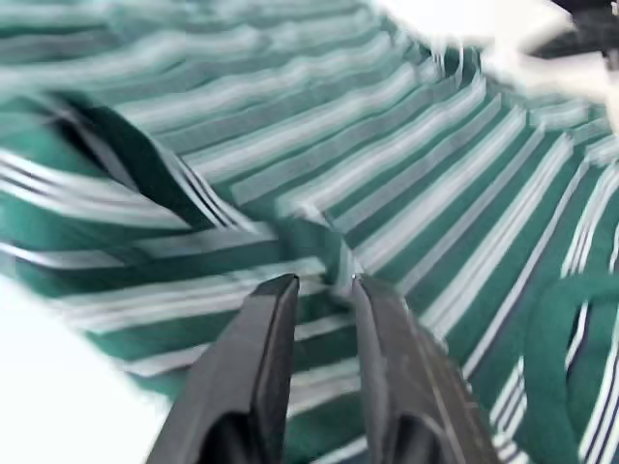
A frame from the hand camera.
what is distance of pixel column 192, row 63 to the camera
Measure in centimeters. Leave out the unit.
19.8
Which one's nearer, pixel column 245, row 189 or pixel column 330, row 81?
pixel column 245, row 189
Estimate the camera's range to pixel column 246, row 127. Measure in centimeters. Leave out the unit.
18.6
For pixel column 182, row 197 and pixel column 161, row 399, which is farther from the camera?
pixel column 182, row 197
